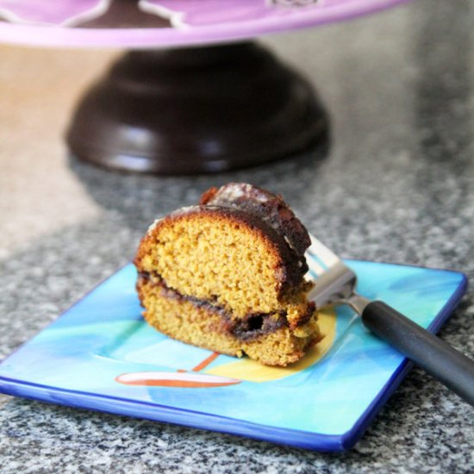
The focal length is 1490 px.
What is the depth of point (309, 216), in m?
0.83
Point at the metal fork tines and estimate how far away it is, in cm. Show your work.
Location: (332, 278)
Edges: (309, 234), (359, 314)
Apparent size = sqrt((359 - 309)^2 + (314 - 234)^2) = 94 px
True size: about 4.3 cm
Depth = focal length * true size / apparent size = 1490 * 4.3 / 94 = 68.2 cm
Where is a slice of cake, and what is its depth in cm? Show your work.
Location: (231, 276)
Edges: (157, 221), (319, 339)
Apparent size = sqrt((319 - 157)^2 + (339 - 221)^2) = 200 px
True size: about 8.6 cm
Depth = focal length * true size / apparent size = 1490 * 8.6 / 200 = 64.1 cm
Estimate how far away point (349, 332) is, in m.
0.65
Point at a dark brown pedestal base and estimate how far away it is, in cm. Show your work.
Location: (196, 113)
Edges: (72, 121), (318, 102)
Apparent size = sqrt((318 - 72)^2 + (121 - 102)^2) = 247 px
True size: about 14.6 cm
Depth = focal length * true size / apparent size = 1490 * 14.6 / 247 = 88.1 cm
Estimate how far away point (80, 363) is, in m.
0.64
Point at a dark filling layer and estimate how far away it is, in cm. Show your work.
Location: (230, 323)
Edges: (139, 275), (302, 323)
Apparent size = sqrt((302 - 139)^2 + (323 - 275)^2) = 170 px
True size: about 7.3 cm
Depth = focal length * true size / apparent size = 1490 * 7.3 / 170 = 64.0 cm
